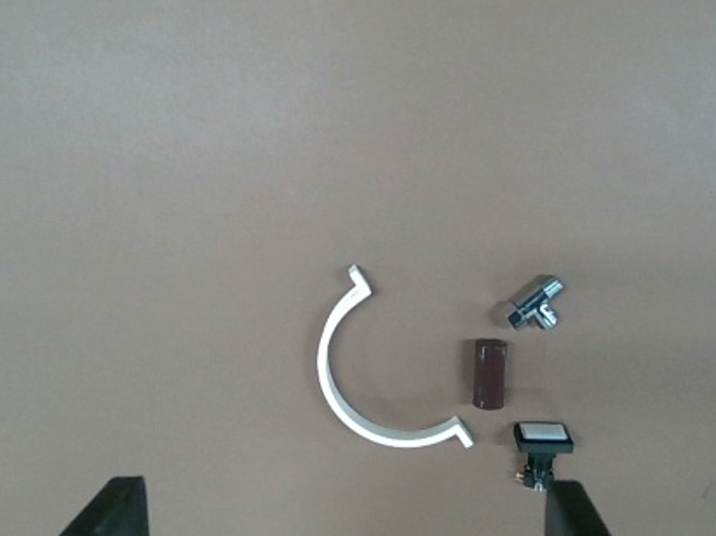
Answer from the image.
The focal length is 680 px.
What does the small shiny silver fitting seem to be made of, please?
It seems to be made of polished or chrome-plated metal.

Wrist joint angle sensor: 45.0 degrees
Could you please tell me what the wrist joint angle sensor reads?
The wrist joint angle sensor reads 45.0 degrees.

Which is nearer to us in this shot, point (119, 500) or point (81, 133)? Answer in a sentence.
The closer one is point (119, 500).

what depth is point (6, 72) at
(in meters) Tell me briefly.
Looks like 0.613 meters.

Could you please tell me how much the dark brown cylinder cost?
I'm sorry, but the photo can't tell me what the brown cylinder cost.

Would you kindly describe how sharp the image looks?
Slightly soft and grainy.

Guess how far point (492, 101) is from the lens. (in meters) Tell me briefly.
Roughly 0.599 meters from the viewpoint.

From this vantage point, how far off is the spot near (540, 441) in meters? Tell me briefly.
Depth: 0.619 meters.

